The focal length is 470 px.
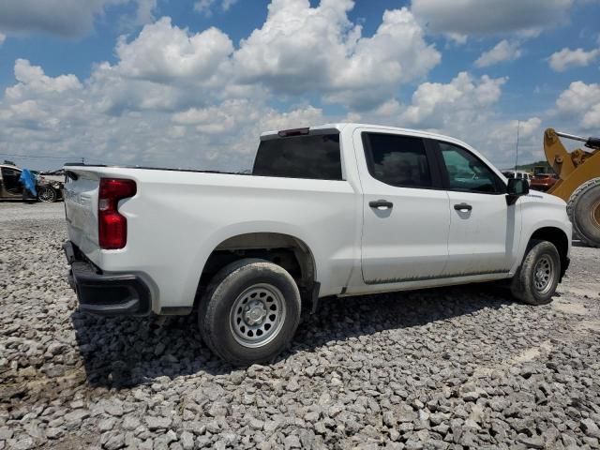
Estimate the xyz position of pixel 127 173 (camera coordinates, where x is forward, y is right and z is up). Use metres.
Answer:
(3.20, -1.17, 0.35)

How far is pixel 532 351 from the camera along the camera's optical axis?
4.46 metres

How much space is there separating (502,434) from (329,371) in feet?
4.42

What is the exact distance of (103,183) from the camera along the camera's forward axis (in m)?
3.19

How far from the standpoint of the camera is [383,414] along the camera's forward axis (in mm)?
3205

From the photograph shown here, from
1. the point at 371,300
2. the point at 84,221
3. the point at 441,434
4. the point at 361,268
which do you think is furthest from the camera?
the point at 371,300

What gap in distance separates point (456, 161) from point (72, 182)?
3.85 metres

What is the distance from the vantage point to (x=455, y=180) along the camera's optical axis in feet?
16.6

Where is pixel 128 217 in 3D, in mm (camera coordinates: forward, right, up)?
(3193, -1161, 48)

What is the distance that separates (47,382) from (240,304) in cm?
155

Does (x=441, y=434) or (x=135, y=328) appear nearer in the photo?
(x=441, y=434)

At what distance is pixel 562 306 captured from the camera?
604 cm

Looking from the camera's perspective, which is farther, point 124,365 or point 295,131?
point 295,131

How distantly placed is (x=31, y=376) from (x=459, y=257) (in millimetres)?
4087

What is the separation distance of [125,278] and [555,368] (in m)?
3.54

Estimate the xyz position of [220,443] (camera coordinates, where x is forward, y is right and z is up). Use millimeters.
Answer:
(2809, -473, -1307)

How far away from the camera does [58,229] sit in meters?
11.8

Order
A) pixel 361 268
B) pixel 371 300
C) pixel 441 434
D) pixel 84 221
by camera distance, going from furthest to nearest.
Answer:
pixel 371 300 > pixel 361 268 > pixel 84 221 > pixel 441 434

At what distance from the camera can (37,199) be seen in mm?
20484

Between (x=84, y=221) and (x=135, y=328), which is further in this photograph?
(x=135, y=328)

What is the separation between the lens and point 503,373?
390 cm

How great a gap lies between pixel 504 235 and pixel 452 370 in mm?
2138

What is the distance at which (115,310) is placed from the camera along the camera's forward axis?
3.27m
